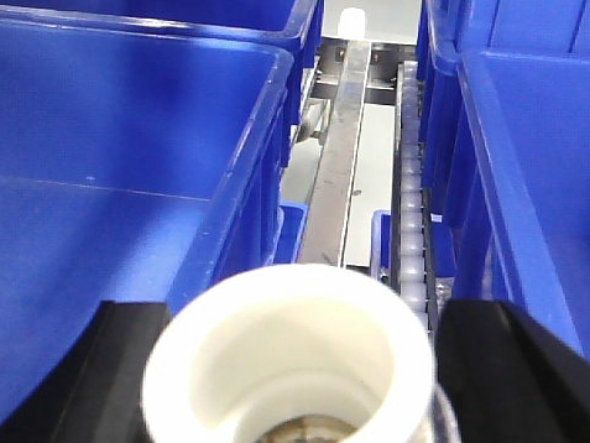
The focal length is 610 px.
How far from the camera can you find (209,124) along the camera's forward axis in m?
0.556

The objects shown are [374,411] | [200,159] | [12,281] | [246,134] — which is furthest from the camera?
[200,159]

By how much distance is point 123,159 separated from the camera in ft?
1.942

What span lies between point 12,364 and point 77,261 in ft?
0.363

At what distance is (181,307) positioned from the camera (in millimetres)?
258

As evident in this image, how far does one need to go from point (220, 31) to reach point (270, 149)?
0.482 feet

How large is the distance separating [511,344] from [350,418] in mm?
34

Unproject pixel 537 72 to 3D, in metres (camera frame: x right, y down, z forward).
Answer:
(0.205, -0.126, 0.505)

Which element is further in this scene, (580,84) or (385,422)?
(580,84)

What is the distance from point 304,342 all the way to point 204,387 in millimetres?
23

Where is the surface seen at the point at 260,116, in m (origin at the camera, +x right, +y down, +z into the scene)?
(-0.024, -0.072, 0.415)

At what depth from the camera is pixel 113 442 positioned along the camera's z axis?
8.2 cm

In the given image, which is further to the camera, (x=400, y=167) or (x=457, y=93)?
(x=400, y=167)

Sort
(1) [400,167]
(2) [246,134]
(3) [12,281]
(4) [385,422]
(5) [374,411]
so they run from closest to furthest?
(4) [385,422] → (5) [374,411] → (2) [246,134] → (3) [12,281] → (1) [400,167]

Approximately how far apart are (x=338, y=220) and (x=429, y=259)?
0.099 metres

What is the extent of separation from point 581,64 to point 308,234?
0.877ft

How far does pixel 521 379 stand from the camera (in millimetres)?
94

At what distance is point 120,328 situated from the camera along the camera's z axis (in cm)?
10.7

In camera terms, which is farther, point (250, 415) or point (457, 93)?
point (457, 93)

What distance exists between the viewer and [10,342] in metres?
0.449

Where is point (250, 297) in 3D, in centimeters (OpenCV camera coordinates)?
(-0.8, 1.4, 11.3)

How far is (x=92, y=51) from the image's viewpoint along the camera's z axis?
529mm

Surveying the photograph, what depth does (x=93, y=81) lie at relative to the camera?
1.797ft
